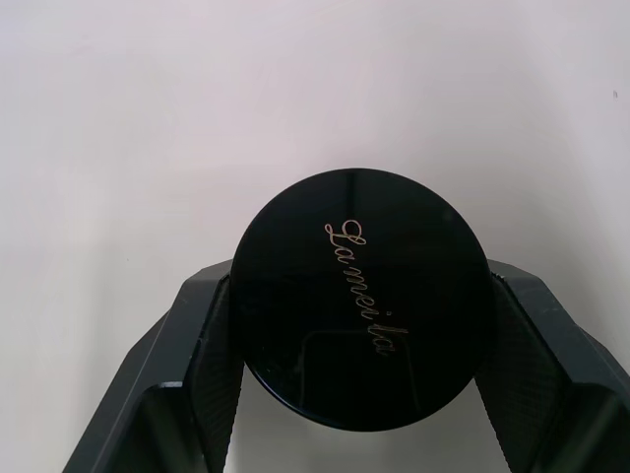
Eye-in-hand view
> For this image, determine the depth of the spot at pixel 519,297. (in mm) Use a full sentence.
The estimated depth of the spot at pixel 519,297 from the camera is 68 mm.
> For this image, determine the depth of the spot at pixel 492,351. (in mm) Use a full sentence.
The estimated depth of the spot at pixel 492,351 from the camera is 75 mm.
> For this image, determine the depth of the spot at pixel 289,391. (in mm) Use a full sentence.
The estimated depth of the spot at pixel 289,391 from the camera is 70 mm.
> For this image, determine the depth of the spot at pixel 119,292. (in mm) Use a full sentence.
The estimated depth of the spot at pixel 119,292 from the camera is 98 mm.
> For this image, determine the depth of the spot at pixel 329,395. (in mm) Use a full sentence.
The estimated depth of the spot at pixel 329,395 from the camera is 70 mm.
